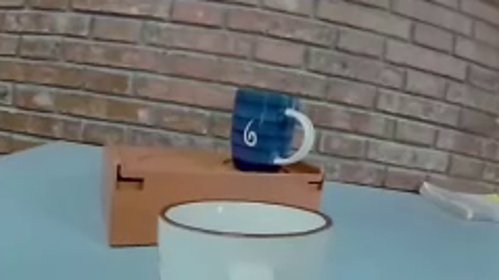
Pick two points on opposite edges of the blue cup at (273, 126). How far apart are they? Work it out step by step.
Actual size ≈ 8.5 cm
Edge pixels: (273, 92), (273, 170)
Size in the image = 170 − 92 = 78 px
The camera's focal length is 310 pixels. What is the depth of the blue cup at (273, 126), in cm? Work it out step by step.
Distance = focal length × actual size / size in the image = 310 × 8.5 / 78 = 33.8 cm
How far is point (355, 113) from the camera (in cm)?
68.7
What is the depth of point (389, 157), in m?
0.709
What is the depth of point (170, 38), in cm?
64.3
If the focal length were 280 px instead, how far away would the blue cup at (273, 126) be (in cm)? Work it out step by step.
Distance = focal length × actual size / size in the image = 280 × 8.5 / 78 = 30.5 cm
